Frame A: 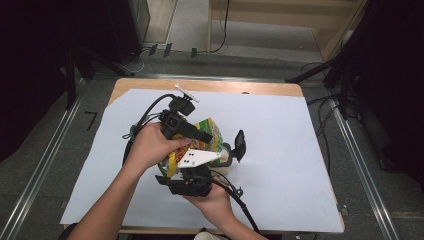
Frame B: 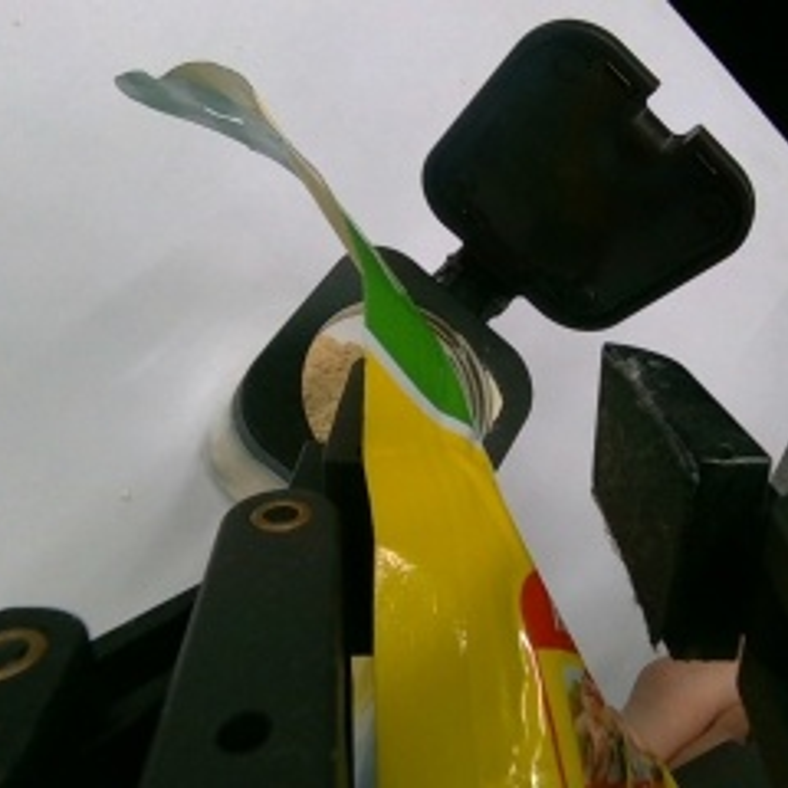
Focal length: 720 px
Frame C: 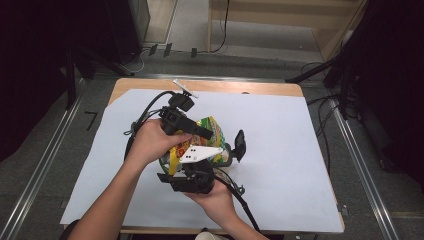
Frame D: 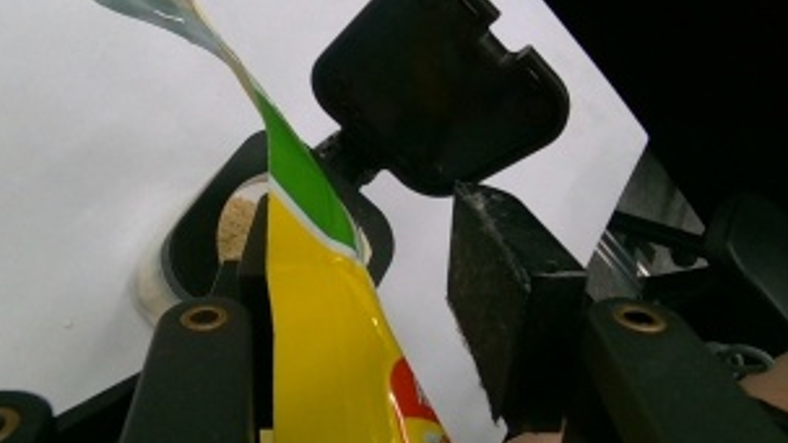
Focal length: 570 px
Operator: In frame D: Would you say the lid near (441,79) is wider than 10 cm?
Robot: no
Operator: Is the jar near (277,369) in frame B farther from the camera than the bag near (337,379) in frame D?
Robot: yes
